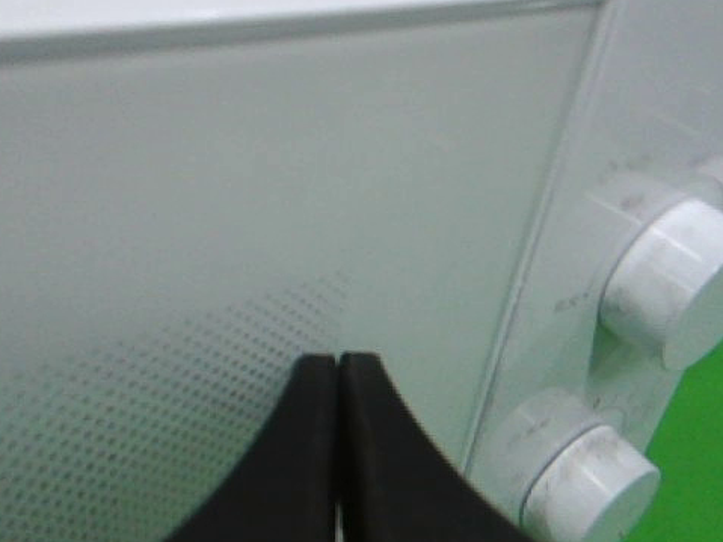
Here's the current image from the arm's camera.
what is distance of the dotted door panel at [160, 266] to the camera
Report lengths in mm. 99 mm.
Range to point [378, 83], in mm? 107 mm.
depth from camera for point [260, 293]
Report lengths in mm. 114 mm.
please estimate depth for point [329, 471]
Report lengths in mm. 89 mm.
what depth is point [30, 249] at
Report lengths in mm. 86 mm.
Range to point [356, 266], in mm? 125 mm.
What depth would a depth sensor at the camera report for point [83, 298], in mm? 94 mm.
